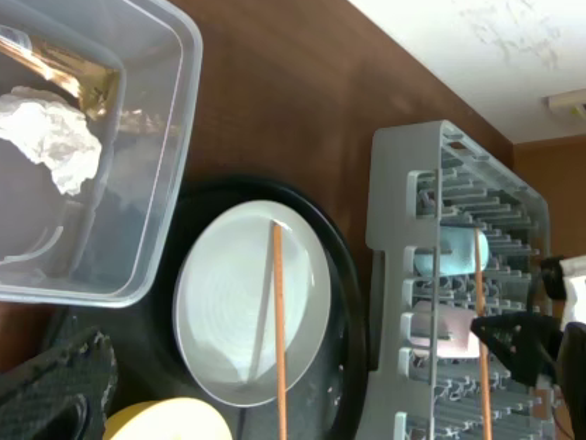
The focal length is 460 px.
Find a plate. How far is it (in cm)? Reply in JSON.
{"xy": [224, 325], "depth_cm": 41.5}
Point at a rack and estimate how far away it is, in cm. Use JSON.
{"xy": [440, 196], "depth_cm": 55.7}
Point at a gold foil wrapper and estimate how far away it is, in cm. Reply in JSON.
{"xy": [87, 80], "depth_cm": 31.5}
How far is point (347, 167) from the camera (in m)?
0.590
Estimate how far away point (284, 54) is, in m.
0.520
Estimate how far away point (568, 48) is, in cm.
70.3
